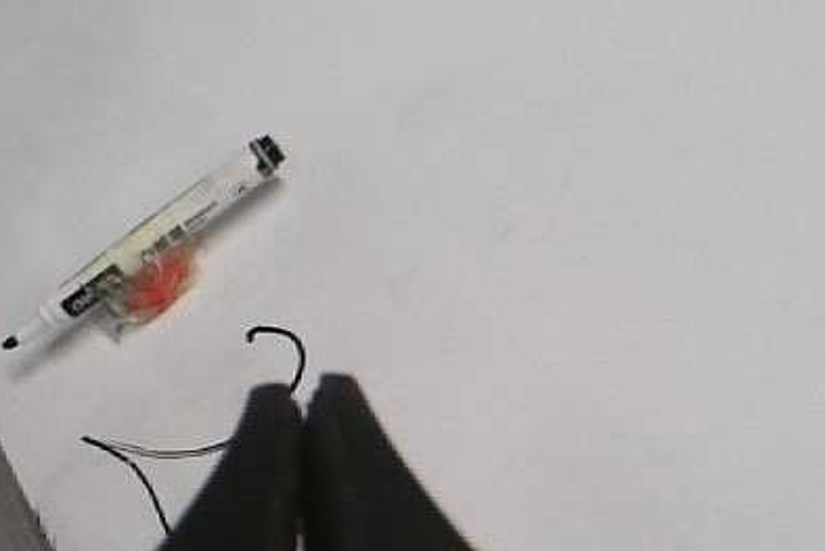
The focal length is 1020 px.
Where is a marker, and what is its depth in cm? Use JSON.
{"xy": [235, 179], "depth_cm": 40.8}
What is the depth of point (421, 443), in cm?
33.0
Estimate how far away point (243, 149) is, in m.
0.412
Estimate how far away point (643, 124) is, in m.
0.355
